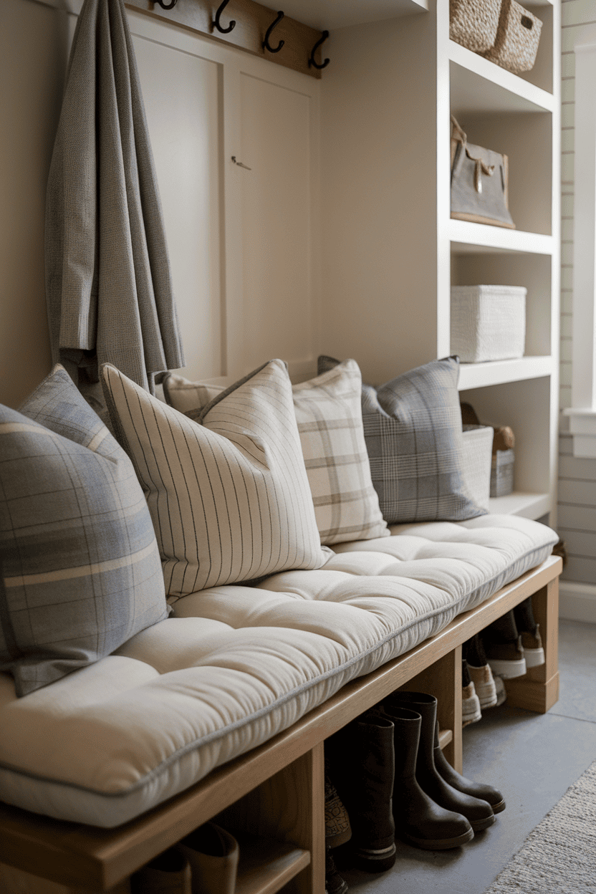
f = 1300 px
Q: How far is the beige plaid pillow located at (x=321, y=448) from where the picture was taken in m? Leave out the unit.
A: 3.20
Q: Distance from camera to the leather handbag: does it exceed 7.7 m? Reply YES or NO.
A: NO
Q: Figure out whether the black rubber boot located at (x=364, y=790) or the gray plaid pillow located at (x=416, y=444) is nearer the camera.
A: black rubber boot
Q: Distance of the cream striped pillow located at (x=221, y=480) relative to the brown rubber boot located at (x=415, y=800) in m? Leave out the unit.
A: 0.82
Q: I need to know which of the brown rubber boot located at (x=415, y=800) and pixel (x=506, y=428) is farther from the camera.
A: pixel (x=506, y=428)
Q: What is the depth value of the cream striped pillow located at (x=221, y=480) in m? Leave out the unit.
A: 2.74
